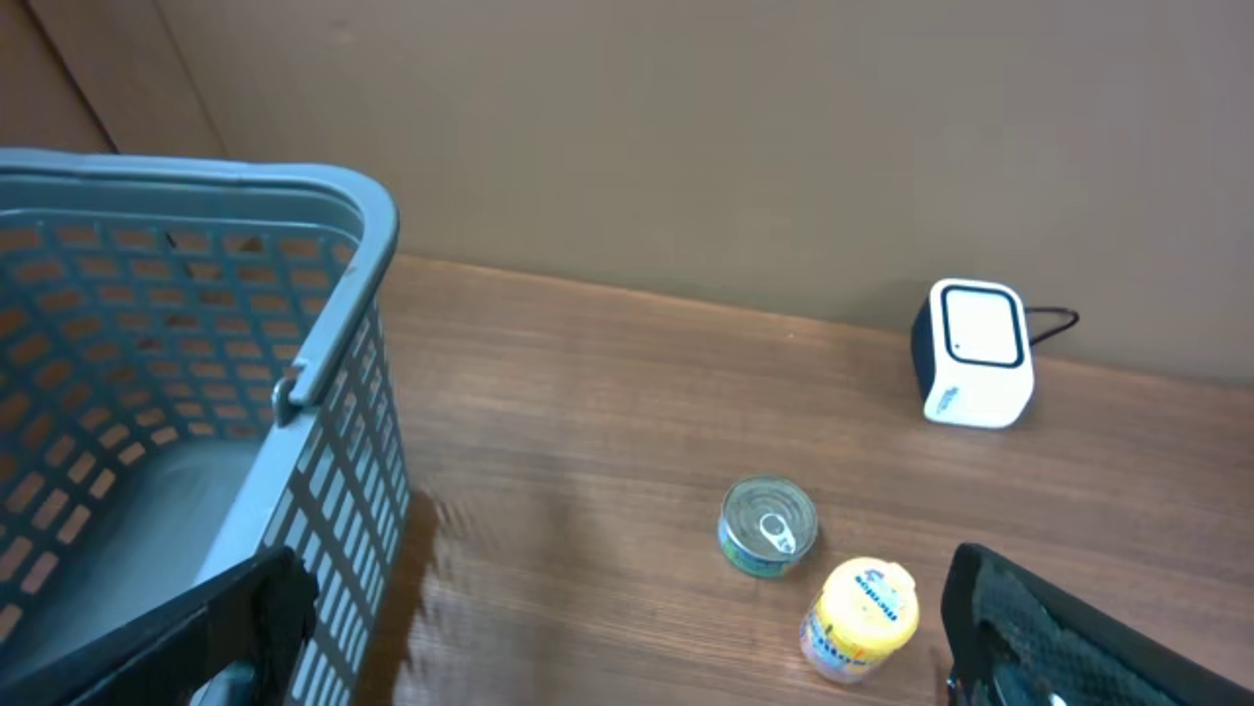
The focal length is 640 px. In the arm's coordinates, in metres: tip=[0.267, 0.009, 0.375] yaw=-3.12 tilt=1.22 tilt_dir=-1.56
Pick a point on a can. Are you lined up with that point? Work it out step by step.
Can: at (769, 518)
Going straight down, the gripper lands: below the image
Error right in the image ≈ 0.125 m
Error up in the image ≈ 0.211 m
Image right, in the arm's axes = (cos(yaw), sin(yaw)) = (cos(-3.12), sin(-3.12)) = (-1.000, -0.022)
Image up, in the arm's axes = (-sin(yaw), cos(yaw)) = (0.022, -1.000)
Move = error right * image right + error up * image up = 0.125 * (-1.000, -0.022) + 0.211 * (0.022, -1.000) = (-0.120, -0.214) m
Goal = tip + move = (0.267, 0.009) + (-0.120, -0.214) = (0.147, -0.205) m
Length of the move = sqrt((-0.120)^2 + (-0.214)^2) = 0.245 m
Lined up (within 0.02 m)? 0.245 >= 0.02, so no
